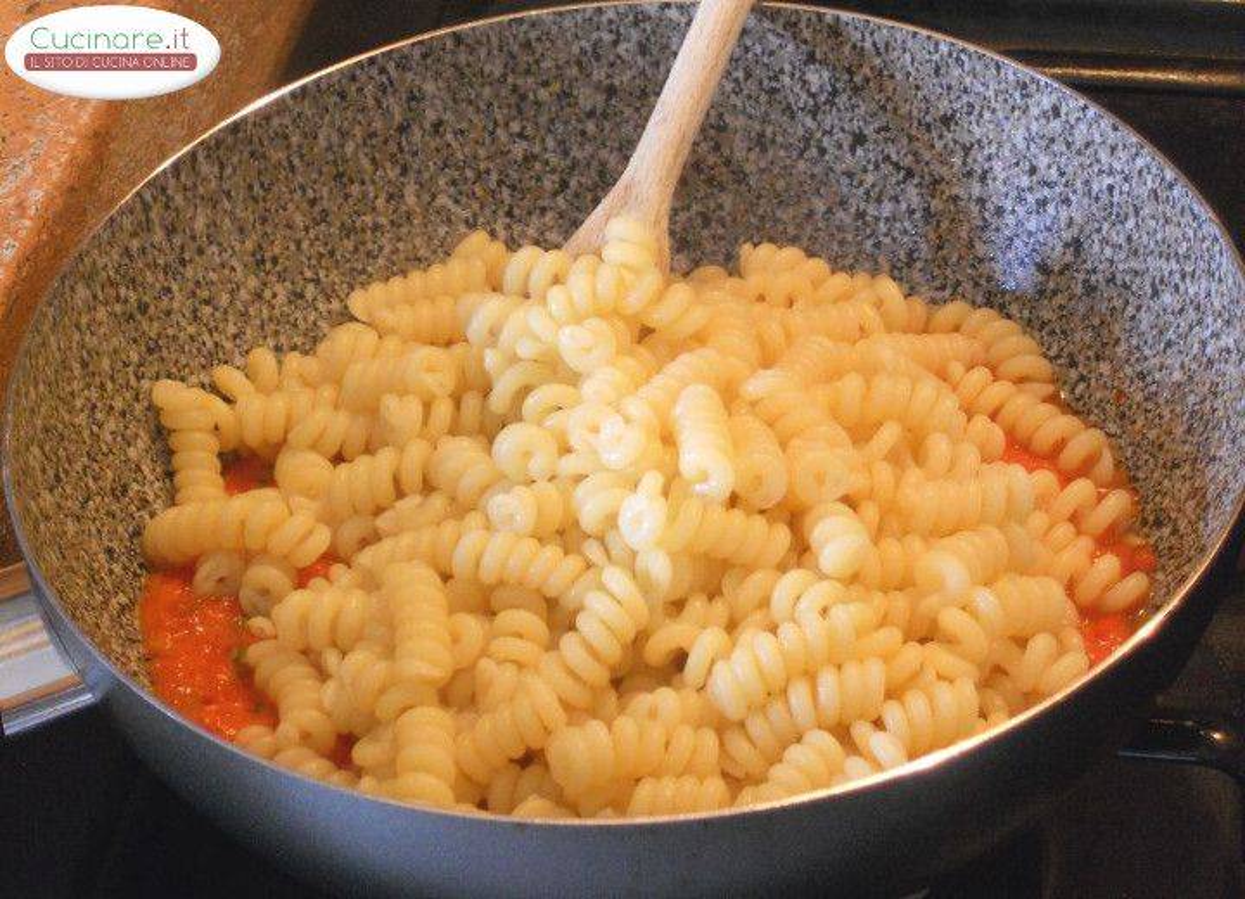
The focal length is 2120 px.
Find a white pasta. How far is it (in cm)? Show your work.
Location: (647, 531)
Edge pixels: (142, 538), (1131, 524)
Span in pixels = √((1131 - 142)² + (538 - 524)²) = 989 px
Physical span ≈ 22.0 cm
Distance from the camera = focal length · physical span / span in pixels = 2120 · 22.0 / 989 = 47.2 cm
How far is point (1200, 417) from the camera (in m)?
0.49
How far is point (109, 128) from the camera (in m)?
0.53
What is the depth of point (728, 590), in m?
0.47
